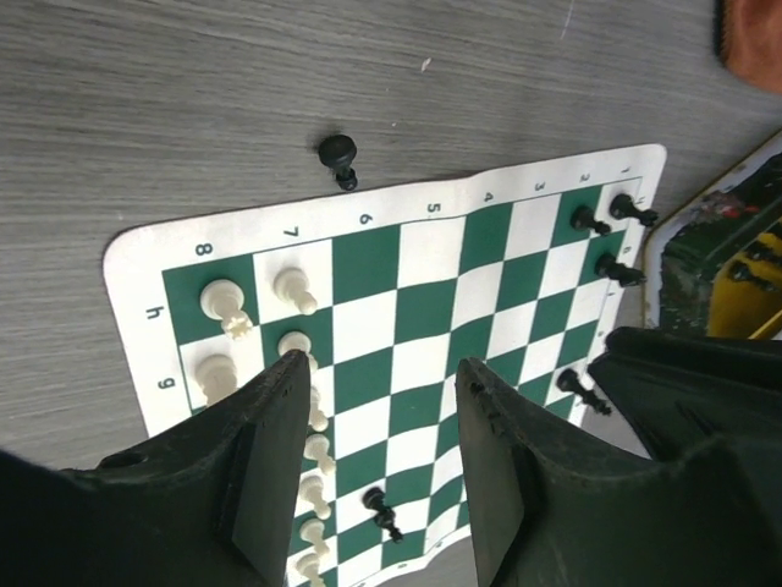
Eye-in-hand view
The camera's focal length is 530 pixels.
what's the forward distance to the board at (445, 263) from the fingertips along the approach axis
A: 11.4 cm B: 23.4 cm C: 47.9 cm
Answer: A
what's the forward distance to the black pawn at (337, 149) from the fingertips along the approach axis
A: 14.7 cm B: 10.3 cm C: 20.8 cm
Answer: B
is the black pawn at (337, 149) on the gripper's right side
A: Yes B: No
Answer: B
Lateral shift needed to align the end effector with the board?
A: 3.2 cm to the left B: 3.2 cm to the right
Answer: B
